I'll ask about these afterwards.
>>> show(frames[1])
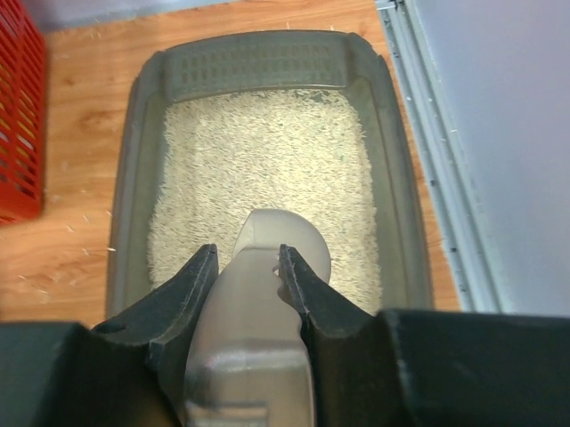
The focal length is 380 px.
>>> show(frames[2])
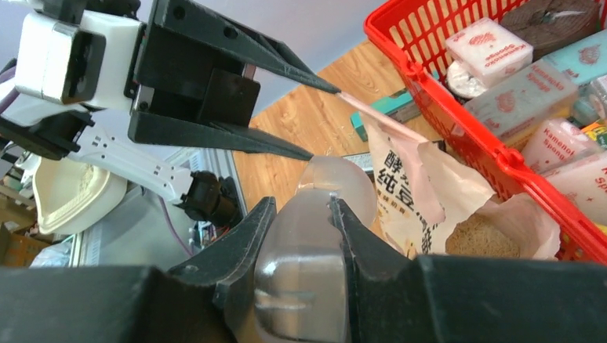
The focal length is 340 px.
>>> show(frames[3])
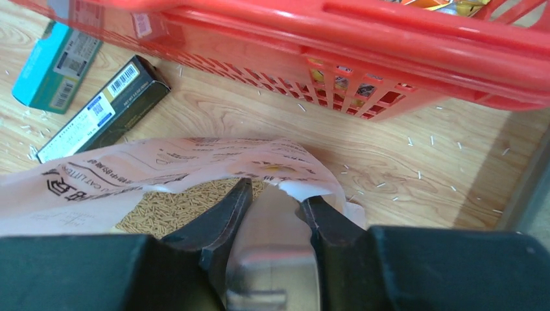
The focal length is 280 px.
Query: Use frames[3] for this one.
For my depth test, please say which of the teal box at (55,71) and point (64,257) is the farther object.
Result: The teal box at (55,71)
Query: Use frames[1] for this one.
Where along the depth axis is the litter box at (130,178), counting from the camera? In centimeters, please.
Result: Approximately 33.7 centimeters
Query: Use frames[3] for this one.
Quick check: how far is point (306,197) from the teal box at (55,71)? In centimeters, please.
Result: Approximately 40.8 centimeters
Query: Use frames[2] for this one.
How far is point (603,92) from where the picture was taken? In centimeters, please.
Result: Approximately 40.0 centimeters
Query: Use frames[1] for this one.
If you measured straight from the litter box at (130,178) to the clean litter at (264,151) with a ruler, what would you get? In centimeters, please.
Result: Approximately 14.8 centimeters
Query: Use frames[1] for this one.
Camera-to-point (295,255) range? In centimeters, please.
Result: Approximately 13.1 centimeters
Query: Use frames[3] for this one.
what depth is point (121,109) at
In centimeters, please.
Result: Approximately 32.7 centimeters
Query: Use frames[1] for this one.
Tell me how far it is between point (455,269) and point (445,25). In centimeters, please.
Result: Approximately 26.4 centimeters
